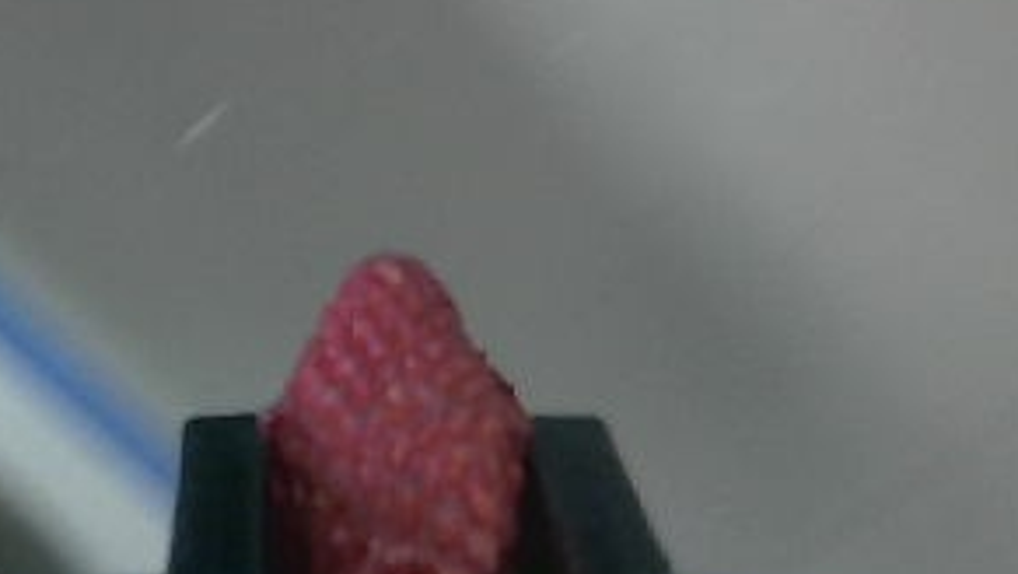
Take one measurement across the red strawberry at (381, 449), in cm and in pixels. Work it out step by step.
True size ≈ 2.3 cm
Endpoints: (267, 449), (522, 449)
Size in pixels = 522 - 267 = 255 px
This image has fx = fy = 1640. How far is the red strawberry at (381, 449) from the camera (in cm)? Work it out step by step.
Distance = focal length × true size / size in pixels = 1640 × 2.3 / 255 = 14.8 cm
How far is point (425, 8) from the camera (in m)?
0.26
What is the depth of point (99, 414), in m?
0.28
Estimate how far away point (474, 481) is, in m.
0.15
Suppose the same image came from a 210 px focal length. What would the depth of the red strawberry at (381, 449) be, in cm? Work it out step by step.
Distance = focal length × true size / size in pixels = 210 × 2.3 / 255 = 1.9 cm
